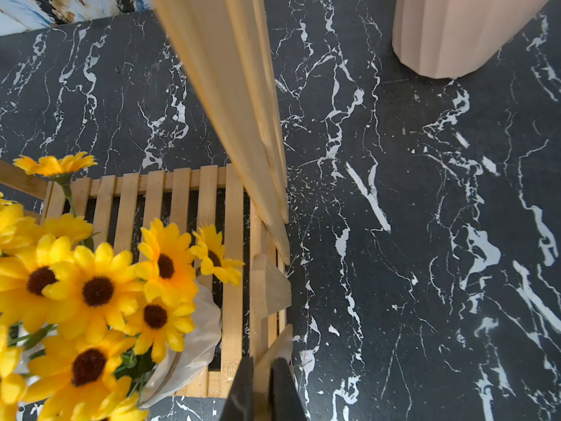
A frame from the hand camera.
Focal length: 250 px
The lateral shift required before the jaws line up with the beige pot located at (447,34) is 16.2 centimetres right.
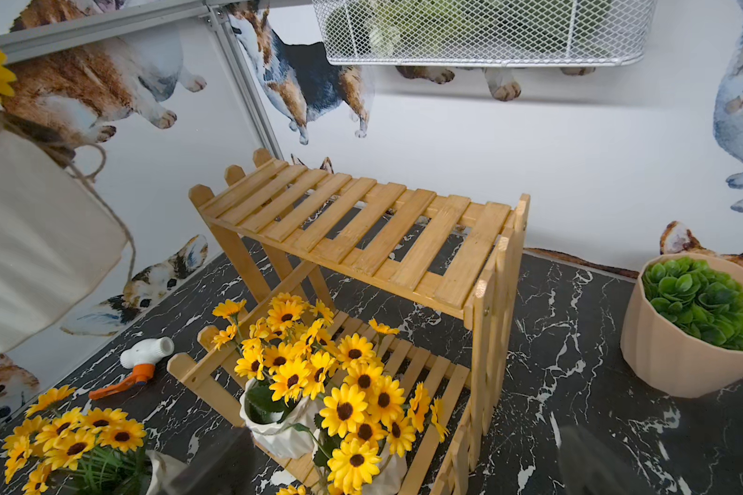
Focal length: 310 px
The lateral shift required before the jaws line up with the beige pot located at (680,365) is 29.9 centimetres right.
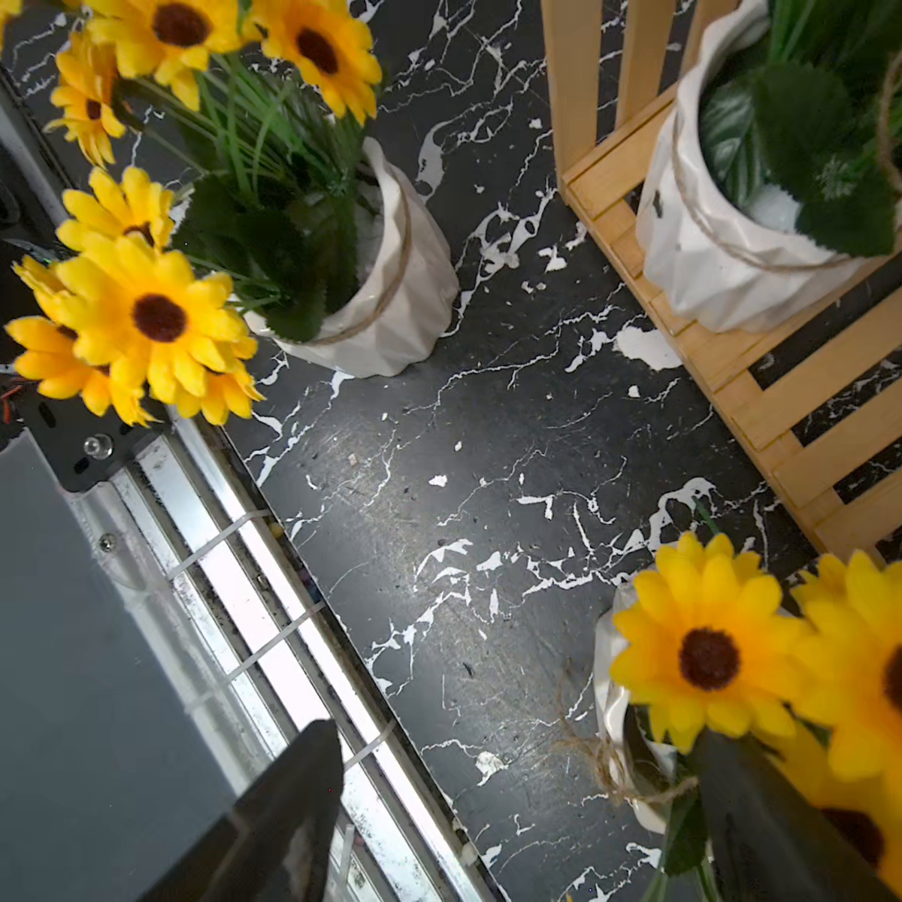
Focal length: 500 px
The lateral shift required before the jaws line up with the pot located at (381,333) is 6.2 centimetres left.
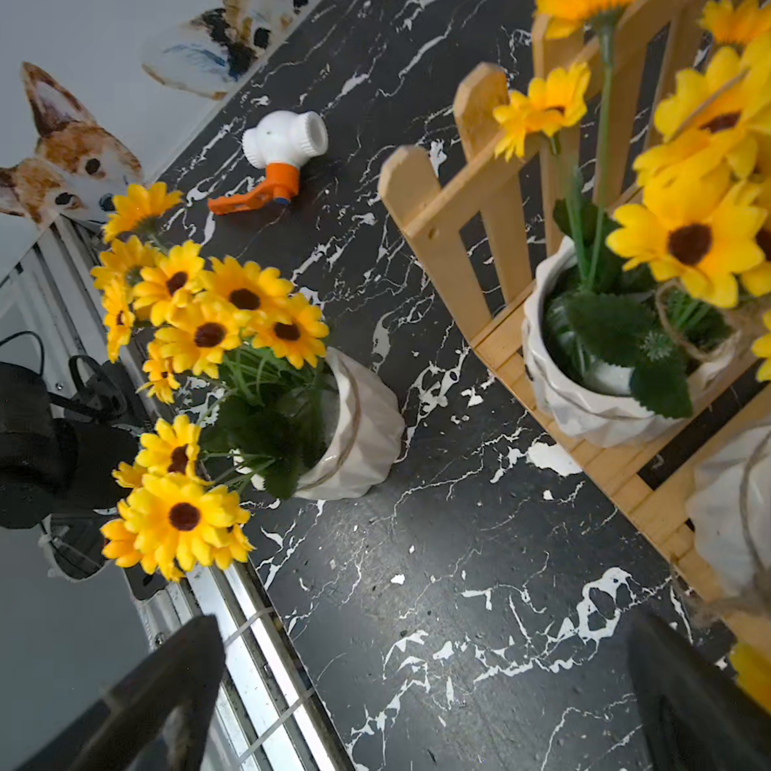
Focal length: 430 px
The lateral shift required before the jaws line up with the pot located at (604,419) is 7.5 centimetres right.
